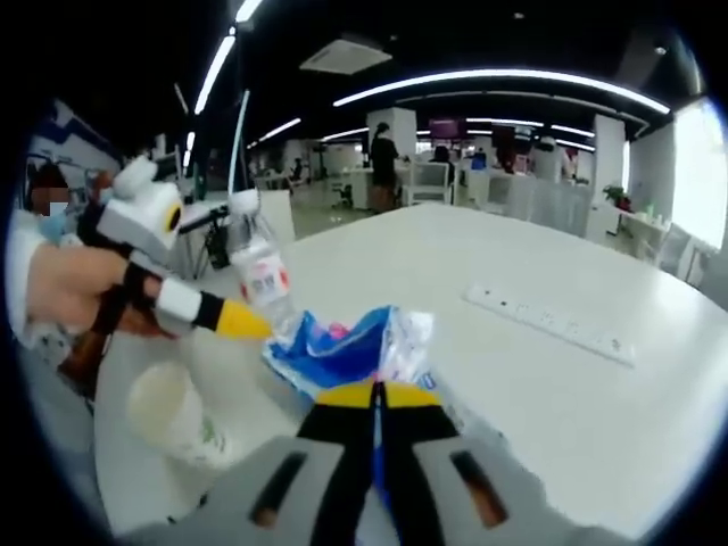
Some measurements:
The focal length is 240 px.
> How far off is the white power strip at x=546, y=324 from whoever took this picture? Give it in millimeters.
259 mm
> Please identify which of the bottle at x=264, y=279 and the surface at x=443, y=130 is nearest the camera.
the bottle at x=264, y=279
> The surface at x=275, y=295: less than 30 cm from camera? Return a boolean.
true
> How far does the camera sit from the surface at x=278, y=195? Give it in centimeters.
171.9 cm
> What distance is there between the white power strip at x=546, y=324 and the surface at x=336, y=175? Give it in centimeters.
534.9 cm
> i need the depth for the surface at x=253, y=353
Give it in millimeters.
249 mm
